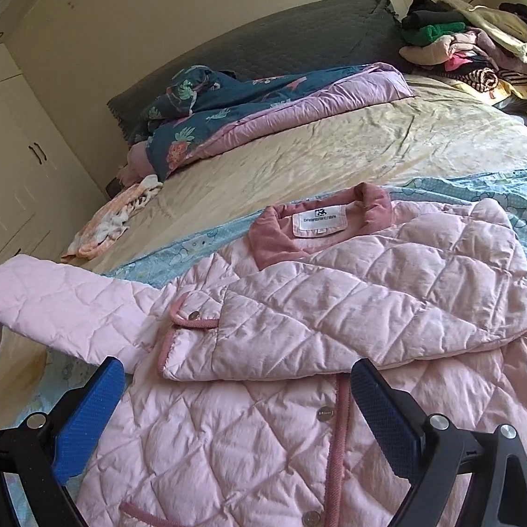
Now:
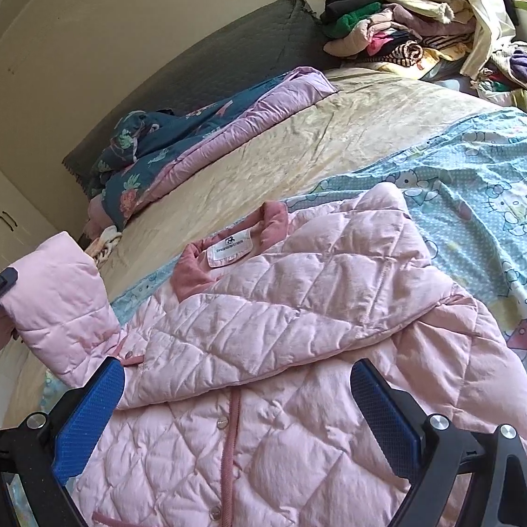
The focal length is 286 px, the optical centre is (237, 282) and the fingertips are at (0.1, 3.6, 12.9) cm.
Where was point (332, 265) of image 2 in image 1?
[455, 265]
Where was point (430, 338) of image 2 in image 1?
out of view
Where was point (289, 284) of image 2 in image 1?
[412, 273]
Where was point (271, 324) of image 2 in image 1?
[397, 312]
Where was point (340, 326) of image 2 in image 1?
[467, 326]
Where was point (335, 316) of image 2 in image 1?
[460, 316]
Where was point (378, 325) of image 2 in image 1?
[499, 333]
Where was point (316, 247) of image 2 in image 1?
[436, 242]
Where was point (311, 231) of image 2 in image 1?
[432, 226]
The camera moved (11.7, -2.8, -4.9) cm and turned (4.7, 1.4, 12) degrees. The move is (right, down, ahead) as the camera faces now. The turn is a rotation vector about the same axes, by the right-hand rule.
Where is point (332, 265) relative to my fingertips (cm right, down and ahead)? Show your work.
Match in image 1: (455, 265)
Lens distortion: too large to triangulate
Depth ≈ 29.4 cm
Right of the camera ≈ 10.1 cm
Down from the camera ≈ -1.8 cm
From the fingertips = (right, down, depth) − fingertips = (10.1, -1.8, 29.4) − (0.1, 3.6, 12.9) = (10.0, -5.4, 16.5) cm
If I closed now, would that point be between the fingertips? no
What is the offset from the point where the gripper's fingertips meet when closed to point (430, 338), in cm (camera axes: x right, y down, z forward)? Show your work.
Match in image 1: out of view, so can't triangulate
Depth ≈ 19.5 cm
Right of the camera ≈ 16.0 cm
Down from the camera ≈ 4.7 cm
From the fingertips = (right, down, depth) − fingertips = (16.0, 4.7, 19.5) − (0.1, 3.6, 12.9) = (15.9, 1.1, 6.6) cm
If I closed now, would that point be between the fingertips? no
